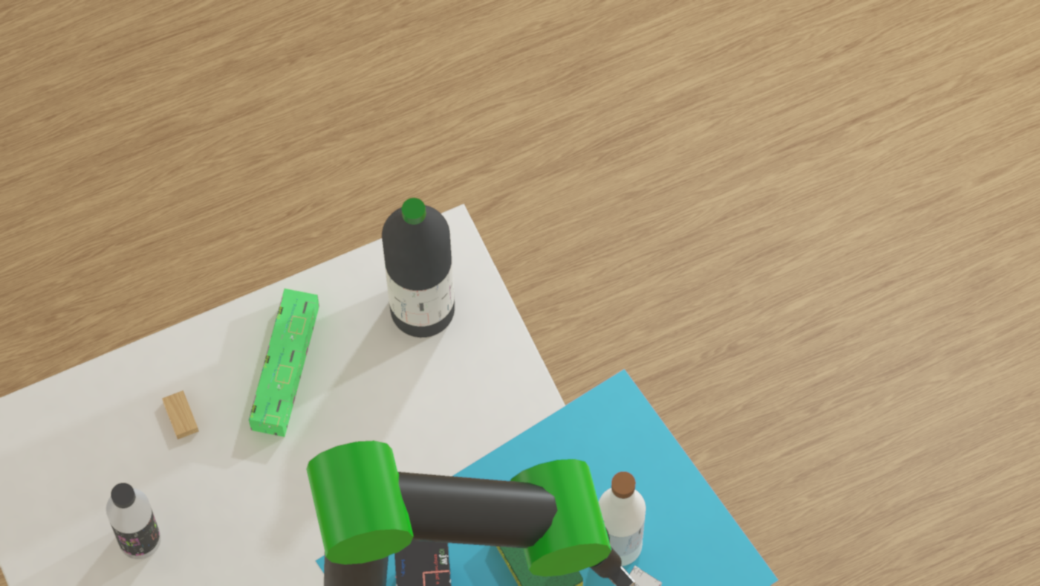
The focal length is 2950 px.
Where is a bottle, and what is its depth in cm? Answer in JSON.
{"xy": [624, 516], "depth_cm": 367.7}
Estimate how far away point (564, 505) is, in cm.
315.0
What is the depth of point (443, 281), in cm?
382.5
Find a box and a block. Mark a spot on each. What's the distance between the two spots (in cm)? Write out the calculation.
Box: pixel (284, 362), depth: about 390.0 cm
Block: pixel (180, 414), depth: about 389.7 cm
Difference across the image: about 15.4 cm
Depth difference = 390.0 - 389.7 = 0.3 cm
Straight-line distance = sqrt(difference across the image^2 + depth difference^2) = sqrt(15.4^2 + 0.3^2) = 15.4 cm
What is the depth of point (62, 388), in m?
3.930
